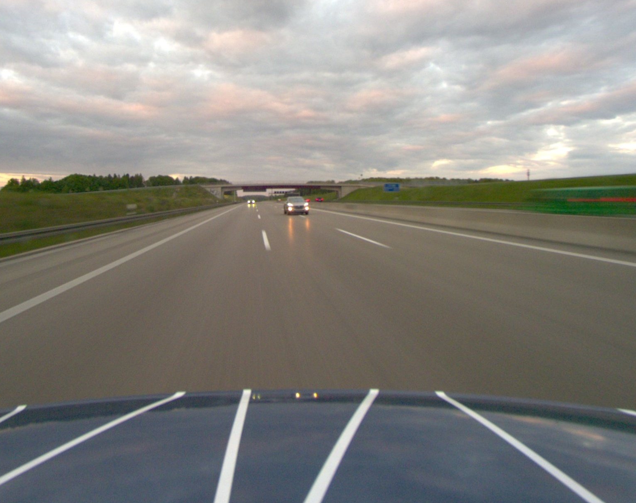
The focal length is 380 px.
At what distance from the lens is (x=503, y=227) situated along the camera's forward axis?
14884 millimetres

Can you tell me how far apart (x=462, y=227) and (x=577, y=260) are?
7.23 meters

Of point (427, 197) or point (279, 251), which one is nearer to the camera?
point (279, 251)

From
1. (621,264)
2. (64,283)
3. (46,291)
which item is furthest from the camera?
(621,264)

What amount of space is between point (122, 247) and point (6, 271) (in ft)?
14.3

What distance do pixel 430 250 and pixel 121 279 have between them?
8533mm

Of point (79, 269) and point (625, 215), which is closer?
point (79, 269)

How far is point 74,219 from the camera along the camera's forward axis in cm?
1817

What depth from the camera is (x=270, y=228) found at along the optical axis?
818 inches

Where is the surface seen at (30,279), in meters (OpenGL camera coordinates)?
(-6.45, -0.67, -7.53)

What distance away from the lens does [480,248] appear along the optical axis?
40.1 feet

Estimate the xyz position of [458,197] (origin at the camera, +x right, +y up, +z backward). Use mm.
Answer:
(21182, 8842, -63835)

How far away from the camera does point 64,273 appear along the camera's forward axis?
8.21m

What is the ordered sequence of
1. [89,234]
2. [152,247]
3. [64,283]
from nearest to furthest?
[64,283] < [152,247] < [89,234]

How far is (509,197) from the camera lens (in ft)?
170

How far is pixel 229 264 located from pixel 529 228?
9.99 m

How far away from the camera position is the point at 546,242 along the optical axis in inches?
503

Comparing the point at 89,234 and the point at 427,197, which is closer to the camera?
the point at 89,234

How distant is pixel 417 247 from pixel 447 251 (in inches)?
35.9

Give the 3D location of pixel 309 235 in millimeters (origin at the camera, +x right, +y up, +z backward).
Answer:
(-529, 728, -16576)

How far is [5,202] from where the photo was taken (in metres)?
14.3

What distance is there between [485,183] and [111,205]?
5445 centimetres

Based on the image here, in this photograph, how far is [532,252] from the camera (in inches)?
450
